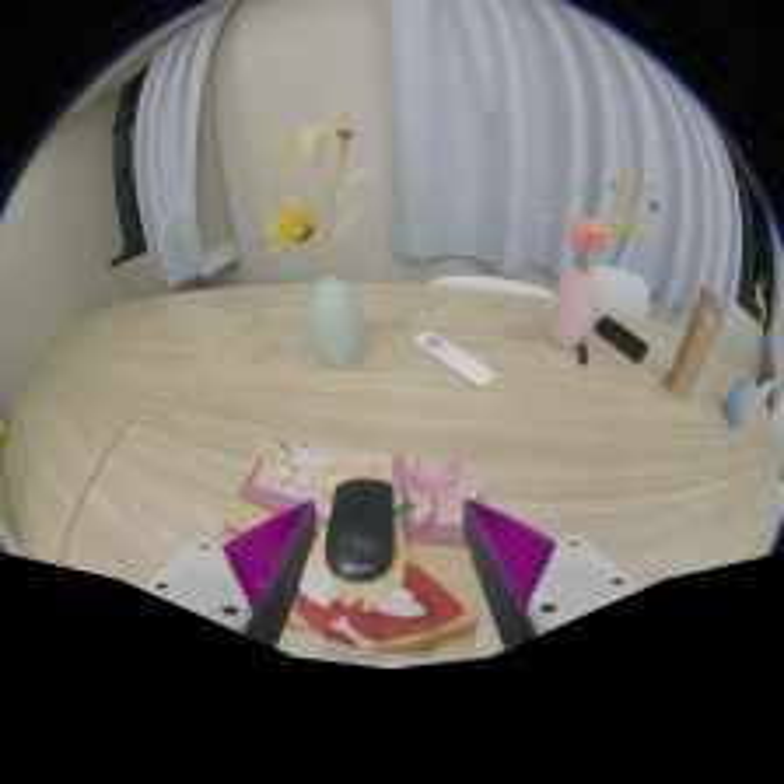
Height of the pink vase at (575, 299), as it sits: 5.6 in.
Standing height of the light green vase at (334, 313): 5.1 in.
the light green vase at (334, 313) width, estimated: 2.5 in.
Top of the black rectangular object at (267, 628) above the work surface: 7.3 in.
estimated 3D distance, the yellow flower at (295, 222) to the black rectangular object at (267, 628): 14.3 in.
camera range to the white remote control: 18.3 in.
